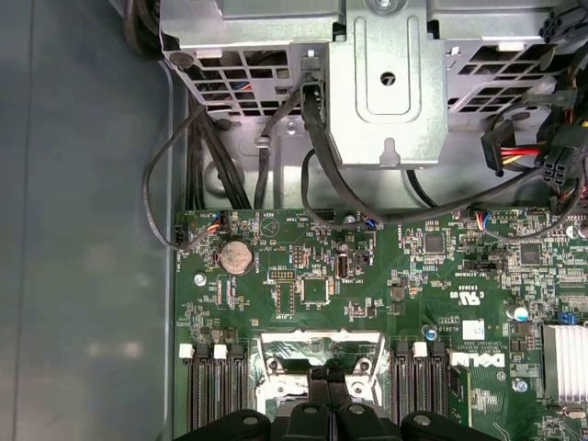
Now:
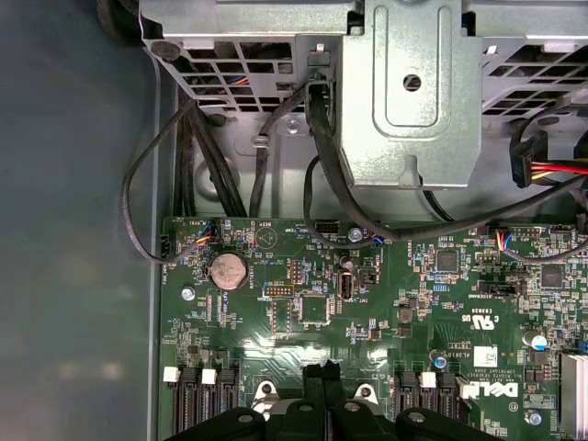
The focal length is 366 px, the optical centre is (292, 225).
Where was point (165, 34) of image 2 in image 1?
[182, 46]
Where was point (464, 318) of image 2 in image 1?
[452, 295]
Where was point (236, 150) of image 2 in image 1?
[241, 151]
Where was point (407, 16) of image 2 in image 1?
[382, 25]
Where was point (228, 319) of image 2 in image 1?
[236, 301]
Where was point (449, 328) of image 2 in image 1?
[439, 304]
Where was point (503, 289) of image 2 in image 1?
[485, 266]
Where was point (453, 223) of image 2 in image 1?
[437, 208]
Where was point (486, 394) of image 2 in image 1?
[475, 365]
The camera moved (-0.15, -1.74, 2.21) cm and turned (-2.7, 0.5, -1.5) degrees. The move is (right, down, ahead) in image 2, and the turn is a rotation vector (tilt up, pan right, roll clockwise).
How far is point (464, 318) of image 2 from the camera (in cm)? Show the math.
In image 1: (452, 295)
Lens distortion: small
Corrected for the turn = (452, 295) rotated by (2.7, -0.5, 1.5) degrees = (445, 281)
Parallax in y = 281 - 318 = -37 px
Pixels from centre = 281 - 225 = 56 px
Depth = (focal length * move down - pixels from centre * move ahead) / parallax = (366 * (-1.74) - 56 * 2.21) / (-37) = (-636.84 - 123.76) / (-37) = -760.6 / (-37) = 20.6 cm
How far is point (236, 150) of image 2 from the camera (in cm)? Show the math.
In image 1: (241, 151)
Lens distortion: small
Corrected for the turn = (241, 151) rotated by (2.7, -0.5, 1.5) degrees = (239, 131)
Parallax in y = 131 - 150 = -19 px
Pixels from centre = 131 - 225 = -94 px
Depth = (focal length * move down - pixels from centre * move ahead) / parallax = (366 * (-1.74) - (-94) * 2.21) / (-19) = (-636.84 - (-207.74)) / (-19) = -429.1 / (-19) = 22.6 cm
